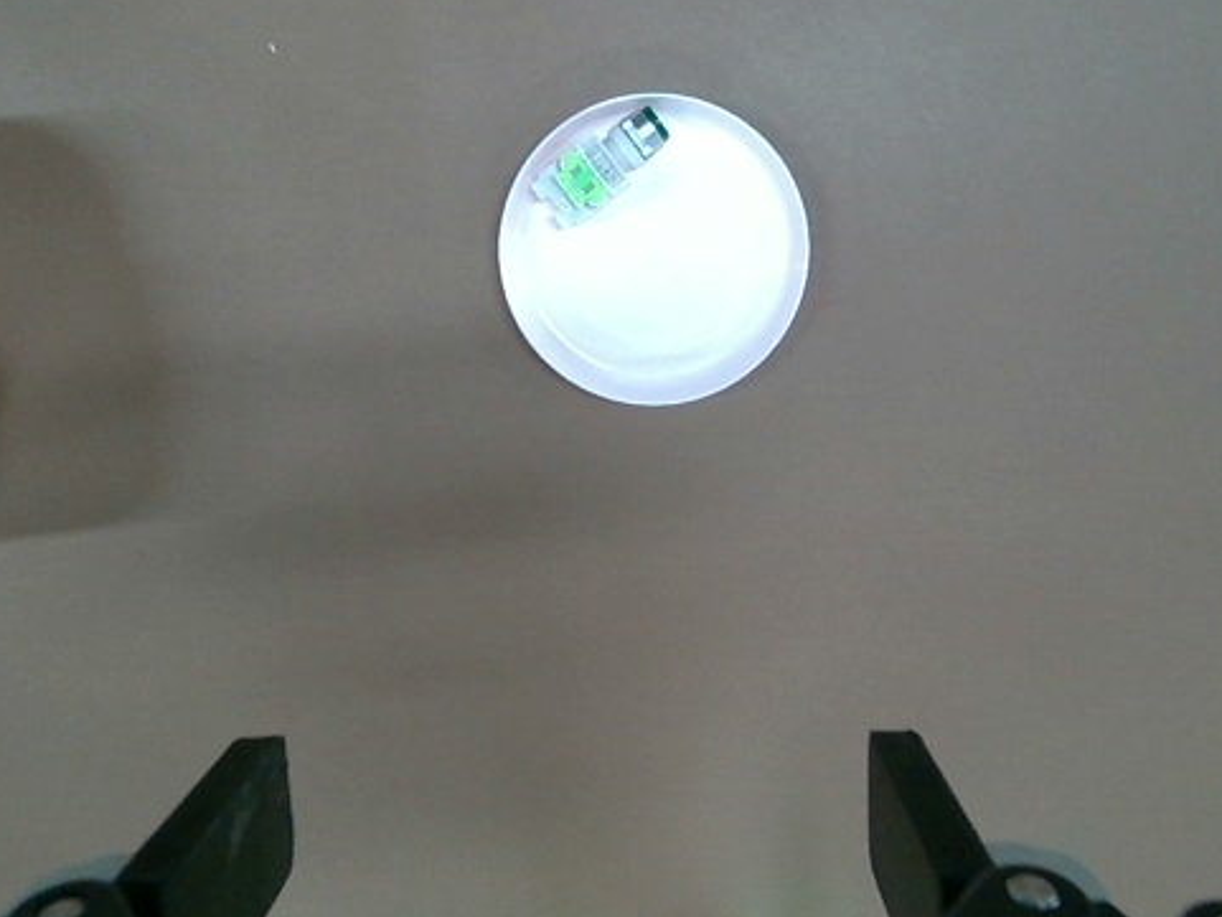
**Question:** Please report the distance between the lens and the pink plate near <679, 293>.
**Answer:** 60.5 cm from the camera.

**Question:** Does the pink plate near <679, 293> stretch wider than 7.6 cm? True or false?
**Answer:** true

